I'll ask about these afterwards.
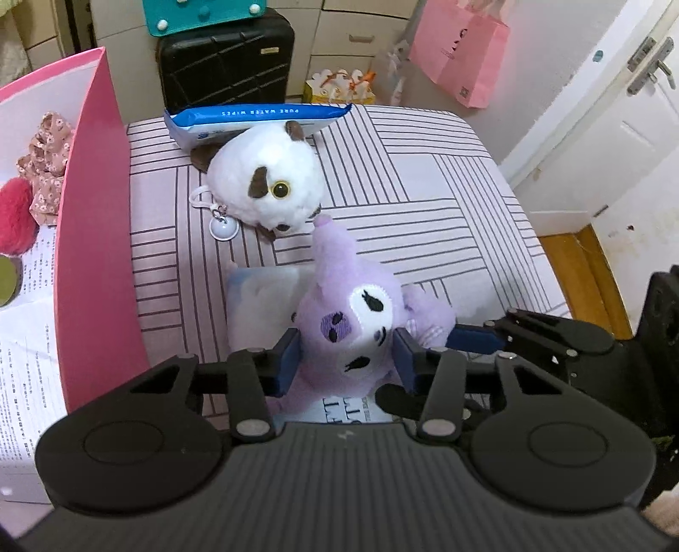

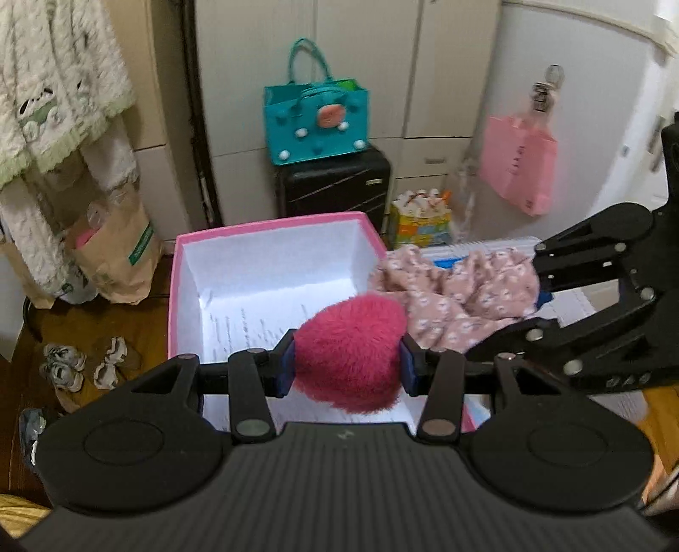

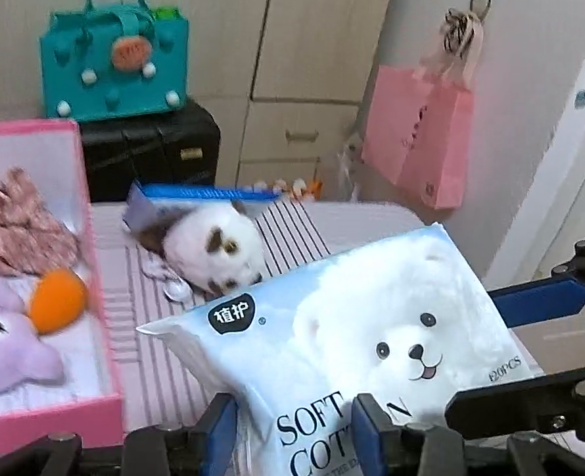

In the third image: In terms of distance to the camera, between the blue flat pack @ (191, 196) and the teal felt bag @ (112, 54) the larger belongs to the teal felt bag.
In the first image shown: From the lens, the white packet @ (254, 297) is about 188 mm away.
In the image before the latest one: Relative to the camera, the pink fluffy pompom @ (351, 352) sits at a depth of 131 mm.
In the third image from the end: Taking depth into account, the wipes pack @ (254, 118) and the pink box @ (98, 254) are 128 mm apart.
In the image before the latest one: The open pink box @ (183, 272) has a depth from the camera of 299 mm.
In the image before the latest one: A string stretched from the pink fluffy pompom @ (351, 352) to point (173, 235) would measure 1351 mm.
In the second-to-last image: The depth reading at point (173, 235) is 1246 mm.
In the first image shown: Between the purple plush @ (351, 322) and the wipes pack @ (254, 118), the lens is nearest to the purple plush.
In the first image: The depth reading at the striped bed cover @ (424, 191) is 295 mm.
